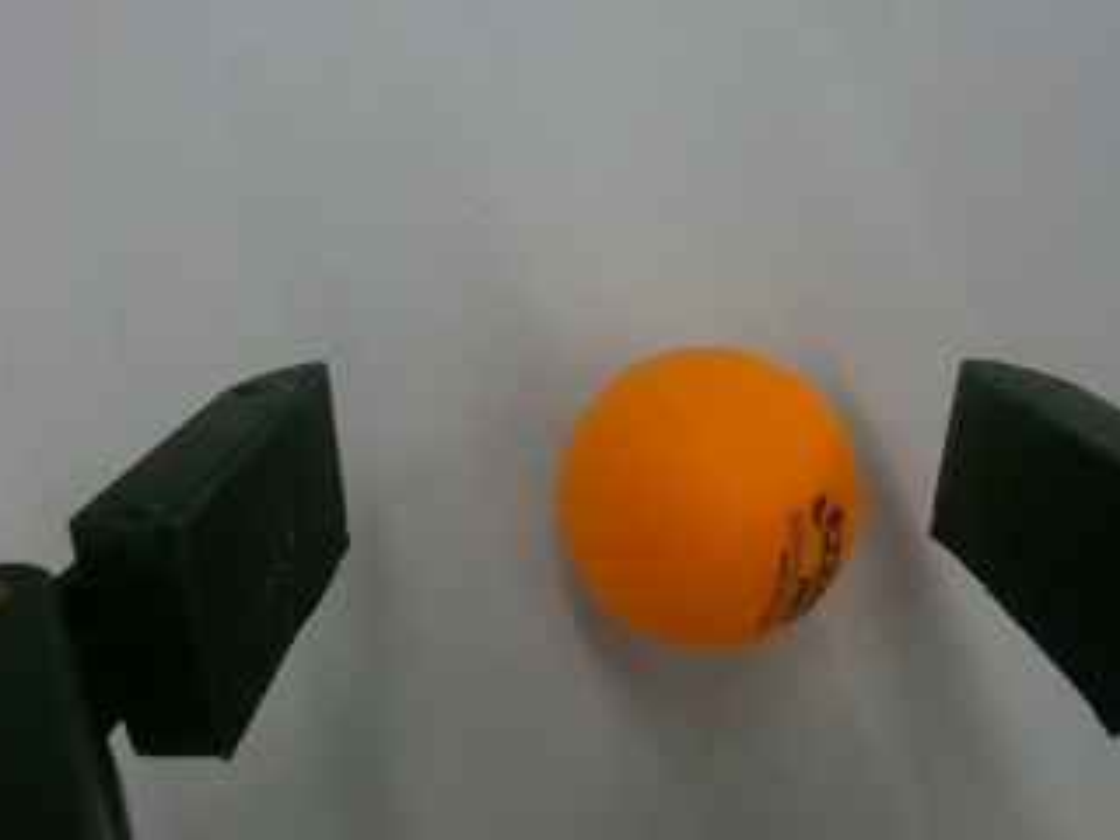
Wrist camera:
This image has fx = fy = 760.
### Give me the width of the ball, please. Roughly is fine.
4 cm

### What's the distance to the ball from the camera position? Roughly is fine.
9 cm

